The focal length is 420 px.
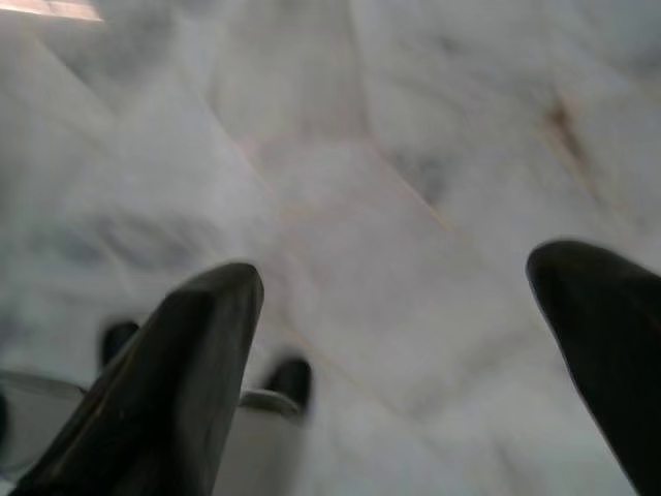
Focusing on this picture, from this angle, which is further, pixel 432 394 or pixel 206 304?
pixel 432 394

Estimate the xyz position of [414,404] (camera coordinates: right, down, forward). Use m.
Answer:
(0.125, 0.245, 0.630)

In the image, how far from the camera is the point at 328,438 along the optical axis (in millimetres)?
627

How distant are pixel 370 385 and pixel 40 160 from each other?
69.2 cm

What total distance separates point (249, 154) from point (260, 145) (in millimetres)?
23

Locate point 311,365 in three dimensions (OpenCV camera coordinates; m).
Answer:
(-0.031, 0.188, 0.638)

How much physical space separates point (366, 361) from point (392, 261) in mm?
156

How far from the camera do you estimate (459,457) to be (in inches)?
24.57

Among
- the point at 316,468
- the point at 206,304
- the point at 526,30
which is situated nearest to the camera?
the point at 206,304

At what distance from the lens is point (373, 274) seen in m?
0.649

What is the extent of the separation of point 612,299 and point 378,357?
0.590 meters

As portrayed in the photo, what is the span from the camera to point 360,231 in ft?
2.152

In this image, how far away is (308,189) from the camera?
26.13 inches

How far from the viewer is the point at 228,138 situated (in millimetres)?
674

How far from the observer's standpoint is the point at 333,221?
25.91 inches

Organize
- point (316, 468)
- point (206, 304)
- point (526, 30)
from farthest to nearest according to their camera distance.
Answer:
point (526, 30), point (316, 468), point (206, 304)

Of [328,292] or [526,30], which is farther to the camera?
[526,30]

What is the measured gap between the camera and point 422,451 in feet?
2.050

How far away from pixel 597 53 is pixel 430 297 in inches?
25.21

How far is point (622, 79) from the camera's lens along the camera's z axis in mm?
844

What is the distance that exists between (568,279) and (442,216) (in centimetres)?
58.7

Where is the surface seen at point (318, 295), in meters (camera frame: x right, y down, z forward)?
(-0.020, 0.082, 0.648)
